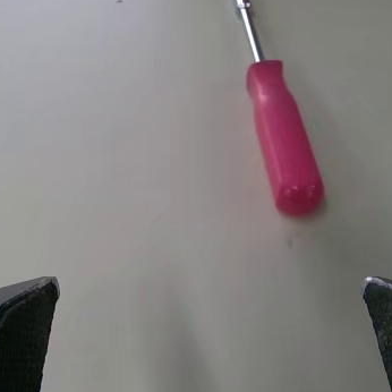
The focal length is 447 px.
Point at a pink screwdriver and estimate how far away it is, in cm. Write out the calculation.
Location: (283, 134)
Edge pixels: (253, 106), (293, 95)
Size in pixels = sqrt((293 - 253)^2 + (106 - 95)^2) = 41 px
Real size ≈ 1.9 cm
Distance from the camera = focal length * real size / size in pixels = 447 * 1.9 / 41 = 20.7 cm
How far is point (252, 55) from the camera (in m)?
0.23
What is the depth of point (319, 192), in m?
0.19
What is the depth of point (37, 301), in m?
0.09
